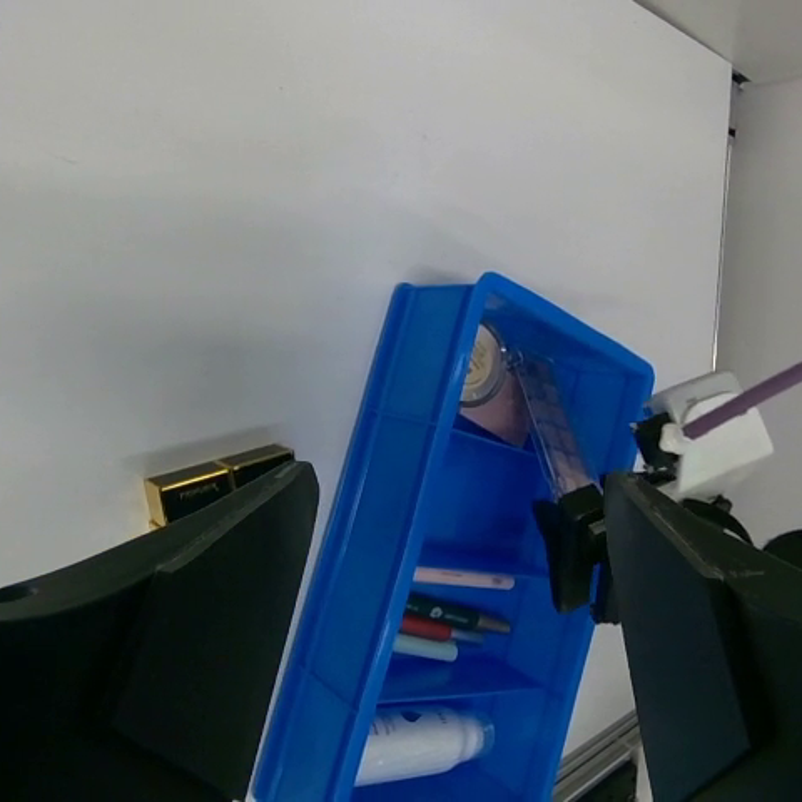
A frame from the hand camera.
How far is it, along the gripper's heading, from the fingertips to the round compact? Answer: 20.9 centimeters.
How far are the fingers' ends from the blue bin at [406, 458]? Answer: 21.6 centimeters.
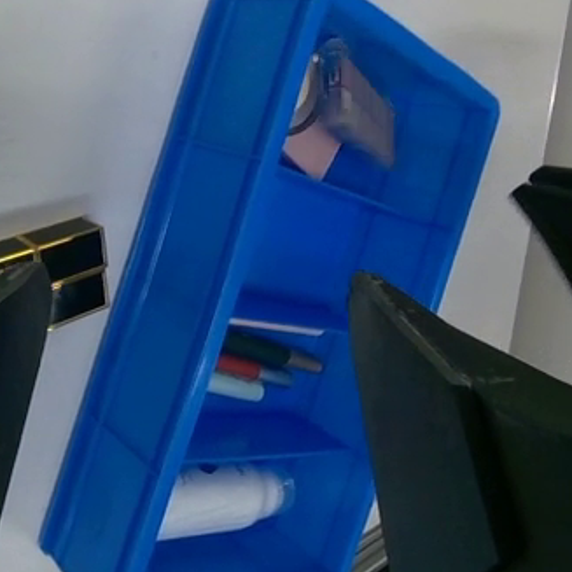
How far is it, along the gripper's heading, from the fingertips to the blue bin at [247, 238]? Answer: 11.4 centimeters.
